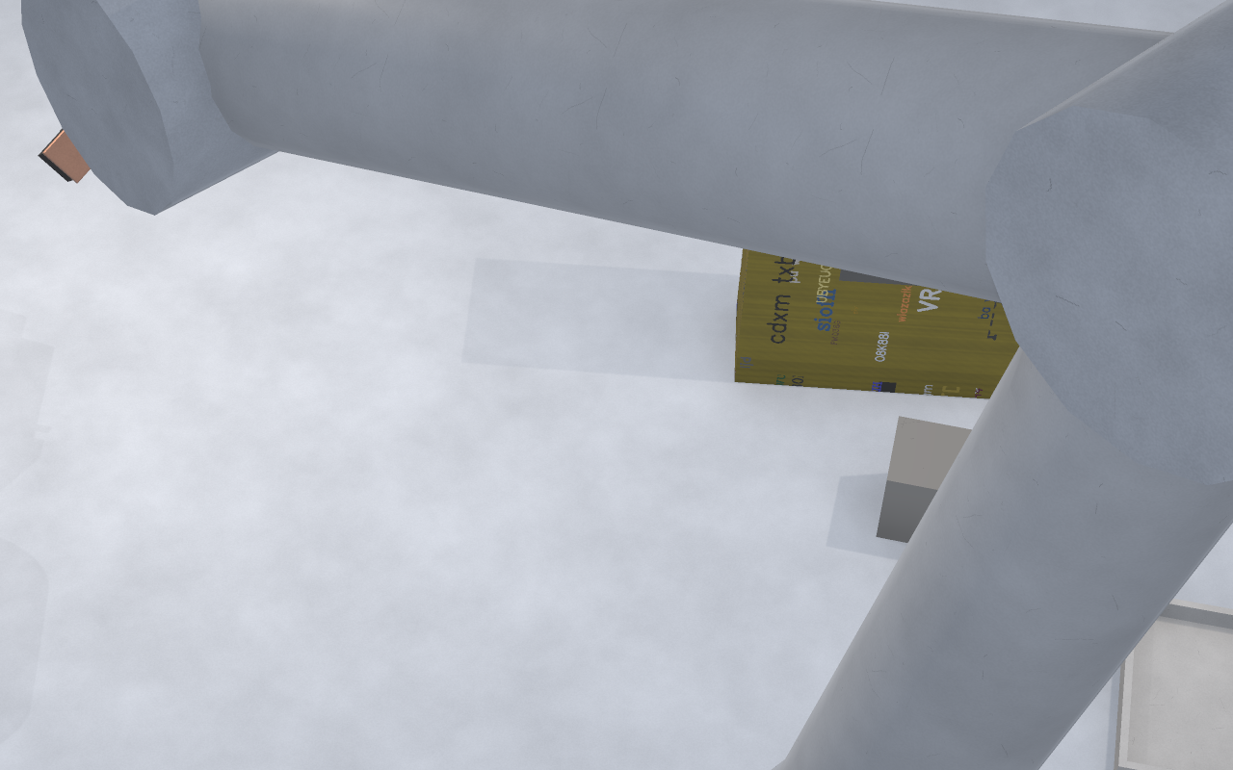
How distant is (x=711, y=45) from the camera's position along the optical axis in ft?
2.330

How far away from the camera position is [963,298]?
1.310 m

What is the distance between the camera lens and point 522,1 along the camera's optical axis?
0.773 metres

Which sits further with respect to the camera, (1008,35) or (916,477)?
(916,477)

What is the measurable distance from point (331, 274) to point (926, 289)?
36.1 centimetres

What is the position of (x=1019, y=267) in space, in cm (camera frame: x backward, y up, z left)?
(-61.9, 3.1, -10.6)

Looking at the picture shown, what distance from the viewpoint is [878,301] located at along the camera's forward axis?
4.316 ft

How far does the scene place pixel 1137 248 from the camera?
1.907ft

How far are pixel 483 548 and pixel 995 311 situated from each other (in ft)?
1.033

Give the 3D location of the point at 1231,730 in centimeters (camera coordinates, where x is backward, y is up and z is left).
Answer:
(-121.3, -17.8, -31.7)

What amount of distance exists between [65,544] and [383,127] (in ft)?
1.743

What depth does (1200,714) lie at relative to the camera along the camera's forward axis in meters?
1.218

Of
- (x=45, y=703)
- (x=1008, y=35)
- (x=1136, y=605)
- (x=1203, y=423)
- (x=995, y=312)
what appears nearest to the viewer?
(x=1203, y=423)

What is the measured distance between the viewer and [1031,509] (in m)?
0.696

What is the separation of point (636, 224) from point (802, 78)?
0.358 feet

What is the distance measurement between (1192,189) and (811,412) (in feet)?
2.634

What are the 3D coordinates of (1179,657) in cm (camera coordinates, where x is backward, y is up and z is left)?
(-124.3, -14.4, -29.7)

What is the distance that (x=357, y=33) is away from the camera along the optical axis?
2.686 feet

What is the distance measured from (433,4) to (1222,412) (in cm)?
33.1

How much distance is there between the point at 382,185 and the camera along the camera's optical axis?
147.4cm

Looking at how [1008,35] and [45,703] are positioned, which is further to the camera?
[45,703]

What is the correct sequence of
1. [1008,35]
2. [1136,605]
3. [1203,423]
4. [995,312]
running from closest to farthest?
[1203,423], [1008,35], [1136,605], [995,312]

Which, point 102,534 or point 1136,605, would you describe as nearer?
point 1136,605
